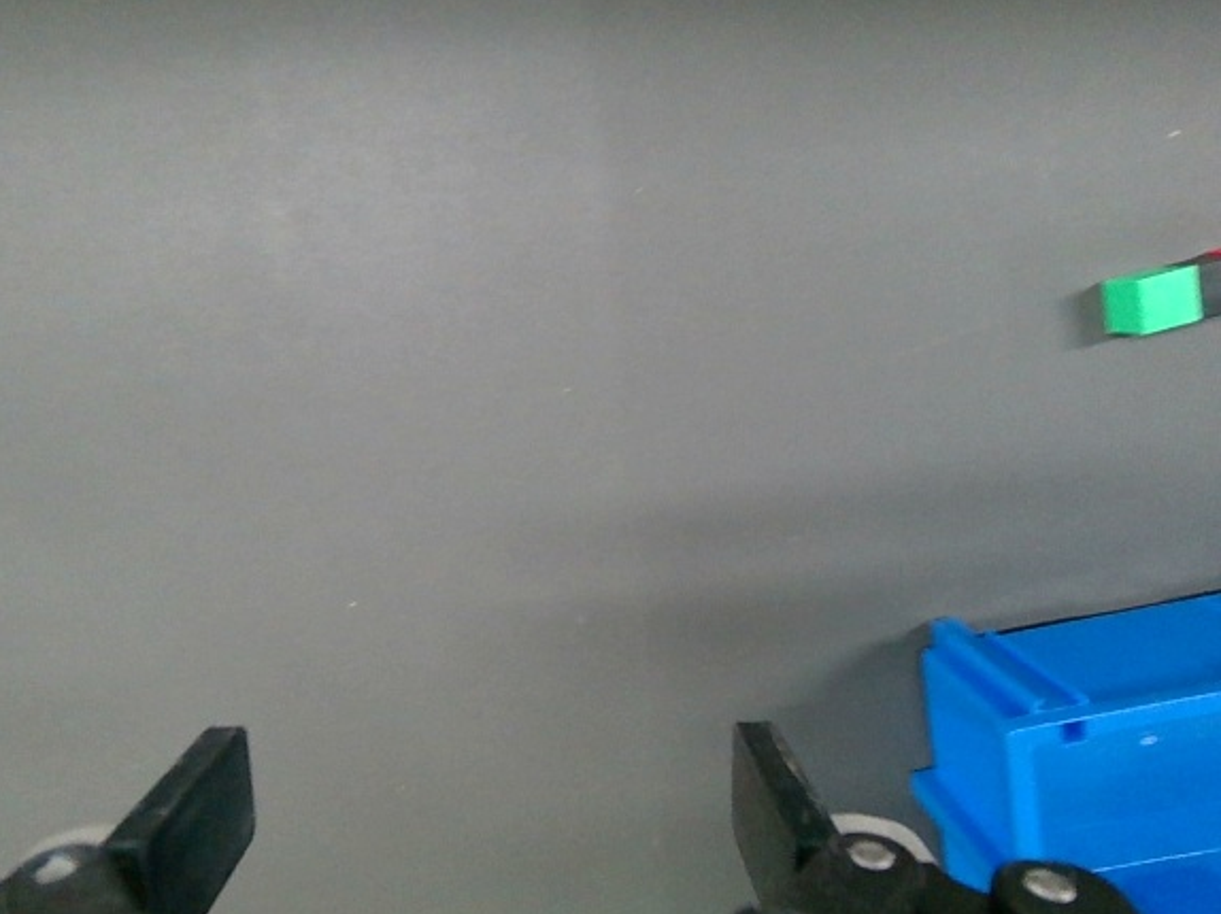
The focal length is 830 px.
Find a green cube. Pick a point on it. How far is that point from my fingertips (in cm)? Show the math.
Where the fingertips would meet: at (495, 779), depth: about 16.4 cm
Green cube: at (1151, 300), depth: about 51.1 cm
Ahead = object depth - fingertip depth = 51.1 - 16.4 = 34.7 cm
Right of the fingertips: about 38.9 cm
Down from the fingertips: about -16.7 cm
Straight-line distance = sqrt(ahead^2 + right^2 + down^2) = sqrt(34.7^2 + 38.9^2 + (-16.7)^2) = 54.7 cm
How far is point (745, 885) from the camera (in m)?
0.613
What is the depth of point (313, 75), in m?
0.513
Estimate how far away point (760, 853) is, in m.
0.132
